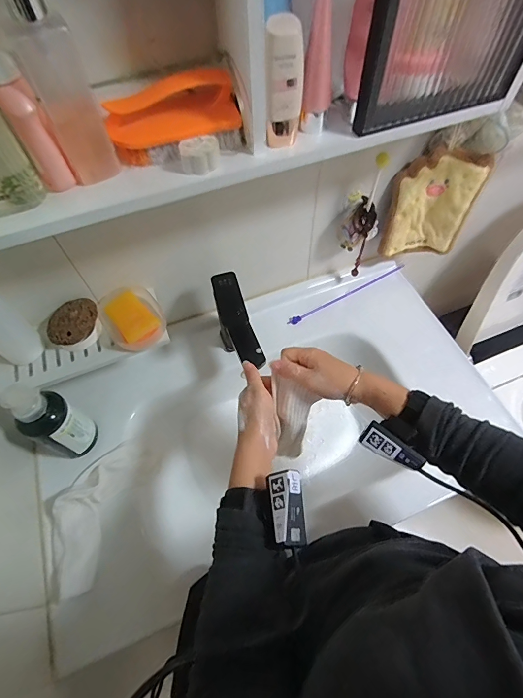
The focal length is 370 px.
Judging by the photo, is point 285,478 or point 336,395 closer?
point 285,478

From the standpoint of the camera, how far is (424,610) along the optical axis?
0.213 metres

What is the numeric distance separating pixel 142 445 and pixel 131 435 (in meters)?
0.027

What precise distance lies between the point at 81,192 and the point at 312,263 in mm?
481

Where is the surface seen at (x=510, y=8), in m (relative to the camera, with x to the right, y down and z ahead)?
(0.251, -0.343, 0.369)

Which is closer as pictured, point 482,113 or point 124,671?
point 482,113

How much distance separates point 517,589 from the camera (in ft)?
0.688

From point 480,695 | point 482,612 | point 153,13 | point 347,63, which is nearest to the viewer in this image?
point 480,695

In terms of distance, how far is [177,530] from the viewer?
631 millimetres

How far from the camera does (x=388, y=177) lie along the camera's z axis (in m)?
0.597

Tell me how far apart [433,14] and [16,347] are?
0.666 m

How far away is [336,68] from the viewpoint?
42.7cm

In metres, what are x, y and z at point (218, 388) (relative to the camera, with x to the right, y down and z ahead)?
(-0.085, 0.079, 0.723)

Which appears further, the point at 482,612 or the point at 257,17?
the point at 257,17

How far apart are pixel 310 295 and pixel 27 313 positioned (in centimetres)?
51.8

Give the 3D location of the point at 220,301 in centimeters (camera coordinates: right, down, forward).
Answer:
(-6.6, -7.7, 59.2)

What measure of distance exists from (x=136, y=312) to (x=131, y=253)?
93 millimetres

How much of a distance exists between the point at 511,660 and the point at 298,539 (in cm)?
19.7

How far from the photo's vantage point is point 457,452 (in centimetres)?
39.7

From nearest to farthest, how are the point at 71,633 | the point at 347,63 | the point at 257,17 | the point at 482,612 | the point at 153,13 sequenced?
the point at 482,612 → the point at 257,17 → the point at 153,13 → the point at 347,63 → the point at 71,633

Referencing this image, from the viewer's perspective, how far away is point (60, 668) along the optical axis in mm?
486

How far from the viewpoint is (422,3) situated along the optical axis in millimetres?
343

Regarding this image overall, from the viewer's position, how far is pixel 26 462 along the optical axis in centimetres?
58.1
